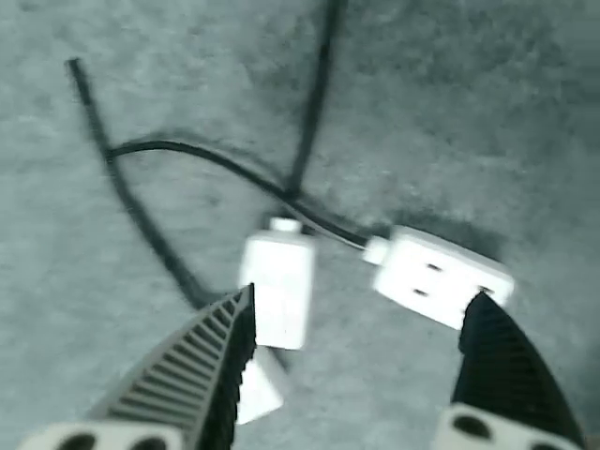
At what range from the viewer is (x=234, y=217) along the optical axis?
0.20 metres

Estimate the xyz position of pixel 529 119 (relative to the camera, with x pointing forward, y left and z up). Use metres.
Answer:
(0.169, -0.092, 0.042)

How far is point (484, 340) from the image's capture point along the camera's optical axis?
9.9cm

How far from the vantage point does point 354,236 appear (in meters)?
0.18

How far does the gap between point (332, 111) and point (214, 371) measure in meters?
0.12

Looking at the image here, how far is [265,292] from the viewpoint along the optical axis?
0.595 ft

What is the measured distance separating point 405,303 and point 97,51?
0.17 metres

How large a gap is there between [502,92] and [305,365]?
0.497 ft

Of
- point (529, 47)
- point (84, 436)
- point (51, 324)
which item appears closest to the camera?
point (84, 436)

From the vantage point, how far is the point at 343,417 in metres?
0.22

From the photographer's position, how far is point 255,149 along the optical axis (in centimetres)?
18.6

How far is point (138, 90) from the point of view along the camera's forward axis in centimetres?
18.7

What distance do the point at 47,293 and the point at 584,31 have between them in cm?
27.0

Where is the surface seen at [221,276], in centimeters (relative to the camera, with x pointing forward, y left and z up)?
(20.5, 3.7, -2.4)

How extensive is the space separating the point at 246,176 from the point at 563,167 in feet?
0.43

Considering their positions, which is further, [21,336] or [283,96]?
[21,336]

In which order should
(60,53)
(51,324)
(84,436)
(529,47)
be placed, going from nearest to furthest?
(84,436) → (529,47) → (60,53) → (51,324)

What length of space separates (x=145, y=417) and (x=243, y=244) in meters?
0.12

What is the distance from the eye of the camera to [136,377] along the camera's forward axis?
0.284ft

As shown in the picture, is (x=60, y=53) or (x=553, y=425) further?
(x=60, y=53)

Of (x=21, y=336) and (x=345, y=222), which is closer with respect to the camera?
(x=345, y=222)

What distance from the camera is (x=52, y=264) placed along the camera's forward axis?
216 millimetres

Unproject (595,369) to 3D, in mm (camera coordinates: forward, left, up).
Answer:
(193, -136, -66)
